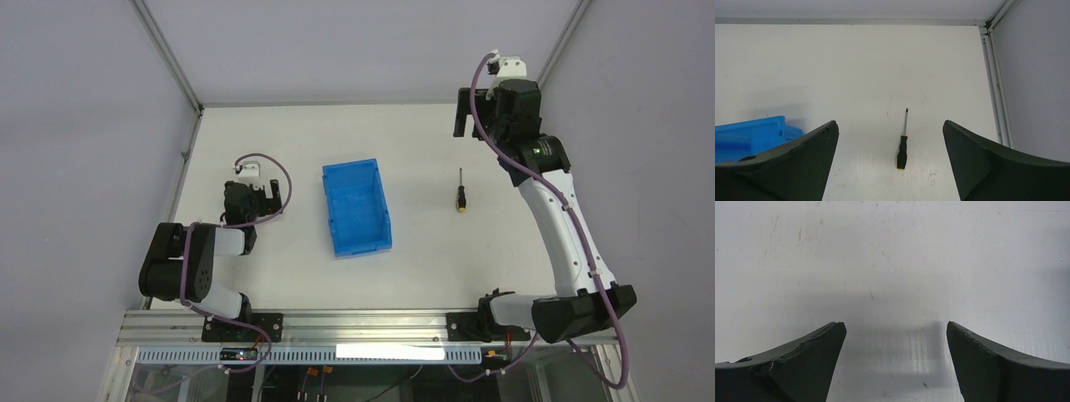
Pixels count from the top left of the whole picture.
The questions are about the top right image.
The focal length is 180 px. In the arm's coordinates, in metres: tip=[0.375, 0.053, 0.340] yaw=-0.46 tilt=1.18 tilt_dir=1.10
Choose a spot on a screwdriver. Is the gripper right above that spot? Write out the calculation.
Screwdriver: pixel (902, 142)
Where the gripper would land: (889, 146)
Gap right in the picture ≈ 0.034 m
Gap up in the picture ≈ 0.009 m
Picture right, in the arm's axes = (cos(yaw), sin(yaw)) = (cos(-0.46), sin(-0.46)) = (0.896, -0.444)
Picture up, in the arm's axes = (-sin(yaw), cos(yaw)) = (0.444, 0.896)
Move = gap right × picture right + gap up × picture up = 0.034 × (0.896, -0.444) + 0.009 × (0.444, 0.896) = (0.034, -0.007) m
Target = tip + move = (0.375, 0.053) + (0.034, -0.007) = (0.409, 0.046) m
Distance to move = √(0.034² + (-0.007)²) = 0.035 m
Lined up (within 0.02 m)? 0.035 ≥ 0.02, so no
